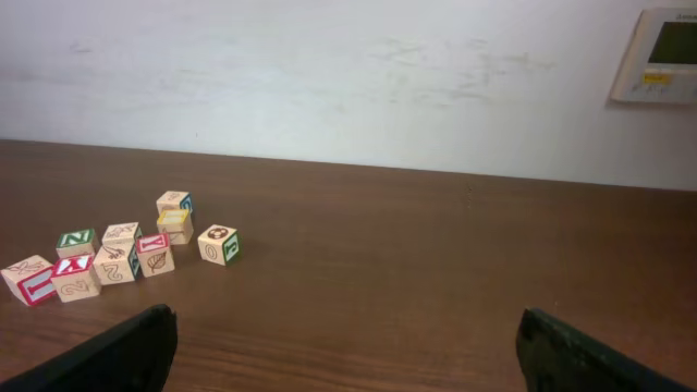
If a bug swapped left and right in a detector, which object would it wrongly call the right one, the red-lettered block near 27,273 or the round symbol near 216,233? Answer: The red-lettered block
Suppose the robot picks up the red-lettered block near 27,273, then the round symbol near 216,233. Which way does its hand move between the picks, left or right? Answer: Right
